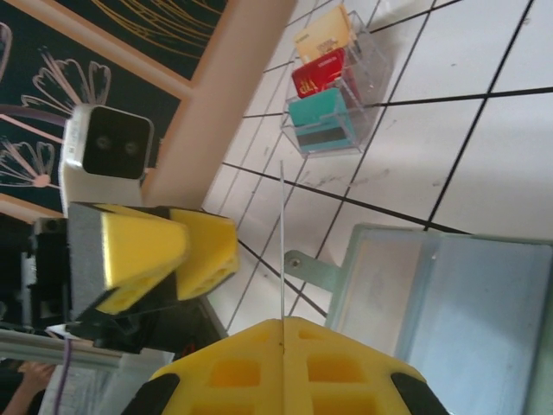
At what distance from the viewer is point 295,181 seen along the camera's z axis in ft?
1.363

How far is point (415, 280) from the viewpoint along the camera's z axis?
0.222 m

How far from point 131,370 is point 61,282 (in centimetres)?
55.5

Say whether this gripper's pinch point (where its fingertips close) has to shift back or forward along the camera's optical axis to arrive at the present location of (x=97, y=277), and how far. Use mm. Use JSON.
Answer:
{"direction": "forward", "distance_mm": 56}

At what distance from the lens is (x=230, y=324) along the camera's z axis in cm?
41.8

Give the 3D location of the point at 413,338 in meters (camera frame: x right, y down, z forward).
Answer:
(0.084, 0.078, 0.207)

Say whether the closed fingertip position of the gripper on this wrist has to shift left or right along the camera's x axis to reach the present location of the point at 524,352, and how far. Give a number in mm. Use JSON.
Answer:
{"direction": "right", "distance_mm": 116}

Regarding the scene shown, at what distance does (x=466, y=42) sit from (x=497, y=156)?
0.116 metres

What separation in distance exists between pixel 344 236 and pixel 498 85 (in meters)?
0.161

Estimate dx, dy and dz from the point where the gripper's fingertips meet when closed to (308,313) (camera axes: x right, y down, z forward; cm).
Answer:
(2.7, 5.8, 21.4)

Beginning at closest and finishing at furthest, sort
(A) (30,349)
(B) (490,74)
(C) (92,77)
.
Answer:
(B) (490,74) → (A) (30,349) → (C) (92,77)

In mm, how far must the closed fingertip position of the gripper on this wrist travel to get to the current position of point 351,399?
38

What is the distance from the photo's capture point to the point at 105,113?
0.673 feet

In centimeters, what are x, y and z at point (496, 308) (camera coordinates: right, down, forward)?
(11.5, 5.1, 17.7)

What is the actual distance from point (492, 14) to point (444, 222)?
0.562 feet

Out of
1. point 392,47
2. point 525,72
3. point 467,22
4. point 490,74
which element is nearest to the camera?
point 525,72

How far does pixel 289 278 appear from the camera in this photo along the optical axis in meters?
0.351

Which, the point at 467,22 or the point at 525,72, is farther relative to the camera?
the point at 467,22

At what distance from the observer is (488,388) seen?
0.166 metres

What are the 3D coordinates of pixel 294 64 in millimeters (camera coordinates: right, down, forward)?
(30, -242, 561)

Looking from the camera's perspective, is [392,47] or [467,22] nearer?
[467,22]

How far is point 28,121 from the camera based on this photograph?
591 millimetres

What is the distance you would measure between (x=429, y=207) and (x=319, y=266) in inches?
4.05

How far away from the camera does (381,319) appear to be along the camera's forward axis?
9.11 inches

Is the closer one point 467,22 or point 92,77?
point 467,22

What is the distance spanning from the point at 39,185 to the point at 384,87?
611mm

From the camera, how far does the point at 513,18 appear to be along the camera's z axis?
0.244 meters
